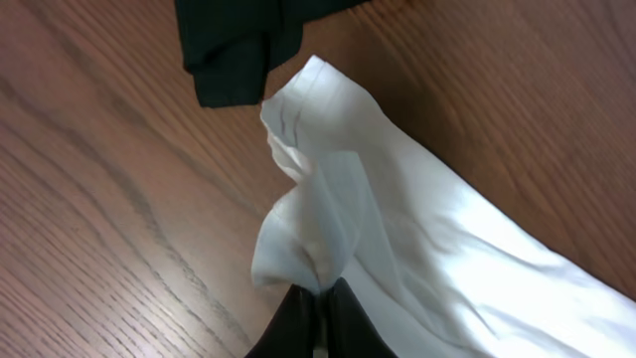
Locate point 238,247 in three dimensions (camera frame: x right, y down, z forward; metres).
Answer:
(-0.065, 0.053, 0.252)

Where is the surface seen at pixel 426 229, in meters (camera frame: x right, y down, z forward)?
(0.091, 0.043, 0.277)

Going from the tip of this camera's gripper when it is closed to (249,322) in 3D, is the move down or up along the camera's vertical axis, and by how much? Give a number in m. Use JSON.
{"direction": "down", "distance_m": 0.077}

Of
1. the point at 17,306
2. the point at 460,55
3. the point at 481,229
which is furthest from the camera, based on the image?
the point at 460,55

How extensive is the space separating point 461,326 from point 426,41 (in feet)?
0.846

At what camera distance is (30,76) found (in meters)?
0.235

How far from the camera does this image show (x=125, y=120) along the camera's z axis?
24.5cm

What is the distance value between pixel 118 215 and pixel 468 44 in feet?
1.115

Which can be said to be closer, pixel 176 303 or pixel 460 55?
pixel 176 303

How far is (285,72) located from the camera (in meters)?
0.272

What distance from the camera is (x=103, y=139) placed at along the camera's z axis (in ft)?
0.789

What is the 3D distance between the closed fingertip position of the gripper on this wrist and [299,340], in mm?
36

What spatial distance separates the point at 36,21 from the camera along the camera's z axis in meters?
0.239

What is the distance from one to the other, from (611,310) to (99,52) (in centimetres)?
50.2

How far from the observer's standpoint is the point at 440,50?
0.303 meters

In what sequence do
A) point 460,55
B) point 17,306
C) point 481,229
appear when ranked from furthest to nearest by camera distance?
point 460,55
point 481,229
point 17,306

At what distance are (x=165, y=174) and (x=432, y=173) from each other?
0.722 feet

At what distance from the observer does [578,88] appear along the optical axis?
330 millimetres

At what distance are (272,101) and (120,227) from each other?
150 mm

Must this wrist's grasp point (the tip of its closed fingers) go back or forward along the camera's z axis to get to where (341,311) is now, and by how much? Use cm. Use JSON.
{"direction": "back", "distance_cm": 2.5}

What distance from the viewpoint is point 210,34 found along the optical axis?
0.736 feet

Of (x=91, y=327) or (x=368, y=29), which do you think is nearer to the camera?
(x=91, y=327)

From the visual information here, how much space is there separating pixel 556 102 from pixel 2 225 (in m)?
0.485

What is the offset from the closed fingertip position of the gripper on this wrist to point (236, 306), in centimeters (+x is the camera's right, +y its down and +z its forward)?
(-6.4, 6.4, 15.3)

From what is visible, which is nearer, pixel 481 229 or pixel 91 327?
pixel 91 327

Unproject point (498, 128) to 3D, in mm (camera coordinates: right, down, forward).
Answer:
(170, -49, 307)

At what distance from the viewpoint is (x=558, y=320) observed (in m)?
0.295
